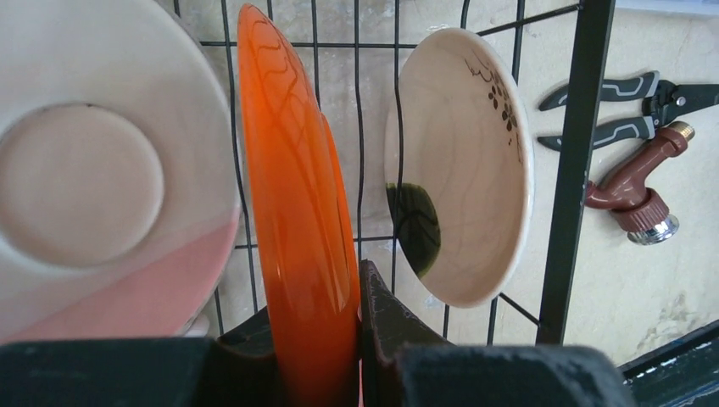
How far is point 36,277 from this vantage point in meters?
0.145

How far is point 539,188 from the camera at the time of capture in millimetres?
313

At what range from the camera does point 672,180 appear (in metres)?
0.339

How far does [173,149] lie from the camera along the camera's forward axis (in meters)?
0.196

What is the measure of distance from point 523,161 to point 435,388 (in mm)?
130

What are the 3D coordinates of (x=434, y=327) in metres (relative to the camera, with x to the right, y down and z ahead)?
(0.064, 0.112, 0.333)

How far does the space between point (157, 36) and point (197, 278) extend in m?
0.133

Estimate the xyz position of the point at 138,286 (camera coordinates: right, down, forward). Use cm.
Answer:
(-11.5, 4.1, 18.4)

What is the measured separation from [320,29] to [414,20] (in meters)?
0.066

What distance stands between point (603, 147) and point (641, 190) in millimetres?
47

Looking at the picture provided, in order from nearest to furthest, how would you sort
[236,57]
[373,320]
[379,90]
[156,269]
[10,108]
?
[373,320], [10,108], [156,269], [236,57], [379,90]

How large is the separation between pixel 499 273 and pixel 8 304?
199 mm

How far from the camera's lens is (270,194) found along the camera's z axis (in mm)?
60

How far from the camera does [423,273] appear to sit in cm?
24.2

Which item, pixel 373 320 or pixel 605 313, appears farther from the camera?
pixel 605 313

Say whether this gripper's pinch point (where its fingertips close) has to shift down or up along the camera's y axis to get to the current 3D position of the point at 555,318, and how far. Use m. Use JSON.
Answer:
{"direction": "down", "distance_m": 0.025}

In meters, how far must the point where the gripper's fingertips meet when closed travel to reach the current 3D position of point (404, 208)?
0.128

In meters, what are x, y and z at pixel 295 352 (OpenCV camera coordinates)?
(-0.013, 0.028, 0.069)

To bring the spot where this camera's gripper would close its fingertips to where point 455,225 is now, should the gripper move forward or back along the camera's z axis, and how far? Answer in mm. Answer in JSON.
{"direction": "forward", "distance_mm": 72}

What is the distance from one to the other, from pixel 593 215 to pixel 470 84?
0.731ft

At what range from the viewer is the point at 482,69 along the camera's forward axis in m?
0.174

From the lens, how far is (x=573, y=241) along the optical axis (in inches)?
5.78

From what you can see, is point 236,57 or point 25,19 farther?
point 236,57

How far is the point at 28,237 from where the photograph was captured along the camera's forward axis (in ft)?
0.464

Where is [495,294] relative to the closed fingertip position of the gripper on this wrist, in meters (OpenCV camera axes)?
(0.067, 0.016, 0.017)

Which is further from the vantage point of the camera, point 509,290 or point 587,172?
point 509,290

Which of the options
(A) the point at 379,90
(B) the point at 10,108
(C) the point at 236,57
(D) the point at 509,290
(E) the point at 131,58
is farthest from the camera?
(D) the point at 509,290
